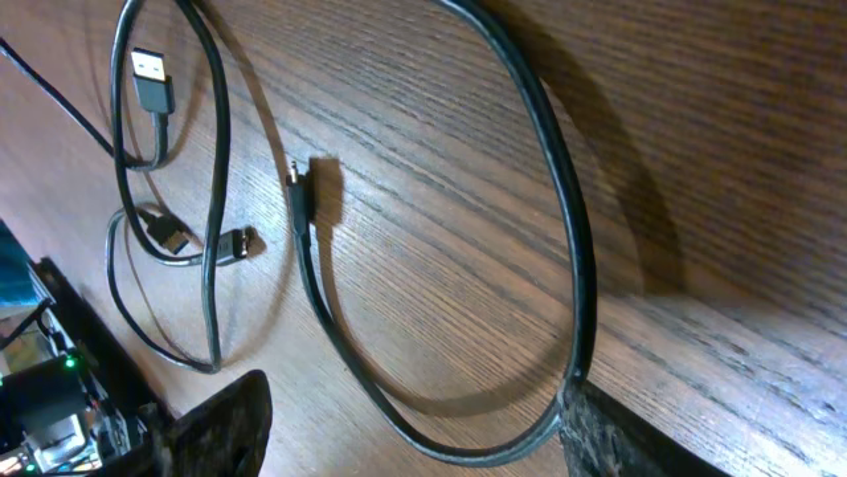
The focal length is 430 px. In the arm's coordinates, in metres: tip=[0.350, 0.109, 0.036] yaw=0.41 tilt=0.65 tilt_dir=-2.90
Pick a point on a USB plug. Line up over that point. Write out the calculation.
USB plug: at (154, 88)
Going straight down, the gripper lands at: (510, 314)
Gap right in the picture ≈ -0.196 m
Gap up in the picture ≈ 0.066 m
Picture right, in the arm's axes = (cos(yaw), sin(yaw)) = (cos(0.41), sin(0.41)) = (0.917, 0.399)
Picture up, in the arm's axes = (-sin(yaw), cos(yaw)) = (-0.399, 0.917)
Move = gap right × picture right + gap up × picture up = -0.196 × (0.917, 0.399) + 0.066 × (-0.399, 0.917) = (-0.206, -0.018) m
Target = tip + move = (0.350, 0.109) + (-0.206, -0.018) = (0.144, 0.091) m
Length of the move = √((-0.206)² + (-0.018)²) = 0.207 m
Lined up before moving (within 0.02 m)? 0.207 ≥ 0.02, so no
